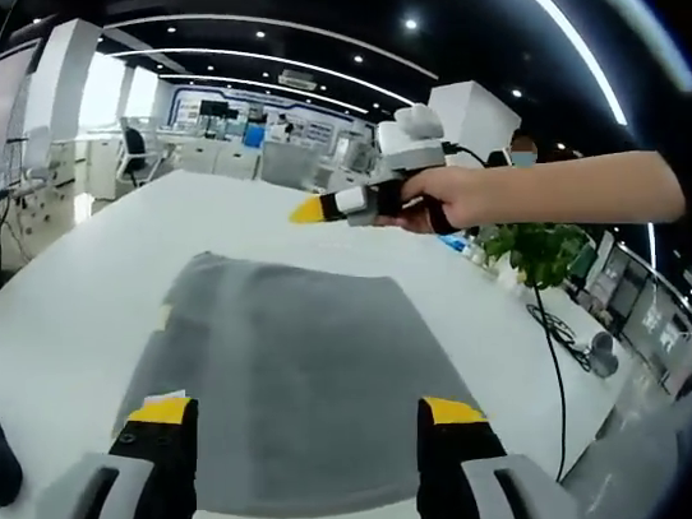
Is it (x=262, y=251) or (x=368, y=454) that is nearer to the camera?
(x=368, y=454)

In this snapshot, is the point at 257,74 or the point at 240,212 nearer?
the point at 240,212

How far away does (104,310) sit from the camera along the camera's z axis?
0.211 metres

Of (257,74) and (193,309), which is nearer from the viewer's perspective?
(193,309)

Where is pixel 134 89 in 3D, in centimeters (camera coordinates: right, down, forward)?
(-434.0, -384.0, 360.2)

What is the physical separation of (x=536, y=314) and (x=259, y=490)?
89.5 centimetres

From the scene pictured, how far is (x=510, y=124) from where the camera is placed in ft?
10.212

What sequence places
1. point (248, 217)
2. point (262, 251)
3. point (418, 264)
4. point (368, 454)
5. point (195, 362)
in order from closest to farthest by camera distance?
point (368, 454) → point (195, 362) → point (262, 251) → point (248, 217) → point (418, 264)

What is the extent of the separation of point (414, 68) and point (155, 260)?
457.8 centimetres

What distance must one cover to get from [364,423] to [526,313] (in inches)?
28.00

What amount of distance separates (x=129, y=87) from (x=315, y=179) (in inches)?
198.01

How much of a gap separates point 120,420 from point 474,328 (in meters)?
0.545

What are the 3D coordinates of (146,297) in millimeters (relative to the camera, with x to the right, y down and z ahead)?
(-239, 42, 260)

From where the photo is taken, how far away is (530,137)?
1412mm

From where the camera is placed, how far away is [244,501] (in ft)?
0.386

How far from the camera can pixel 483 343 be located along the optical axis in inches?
16.82

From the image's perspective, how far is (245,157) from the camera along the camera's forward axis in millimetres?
2393

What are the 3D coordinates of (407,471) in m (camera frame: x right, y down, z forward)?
(0.060, 0.181, 0.178)

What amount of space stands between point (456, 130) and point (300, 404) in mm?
3778

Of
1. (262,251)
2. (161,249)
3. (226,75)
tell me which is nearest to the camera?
(161,249)

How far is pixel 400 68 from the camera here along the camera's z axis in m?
3.704

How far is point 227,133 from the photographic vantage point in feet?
16.098

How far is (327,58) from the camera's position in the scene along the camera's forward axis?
3965 millimetres
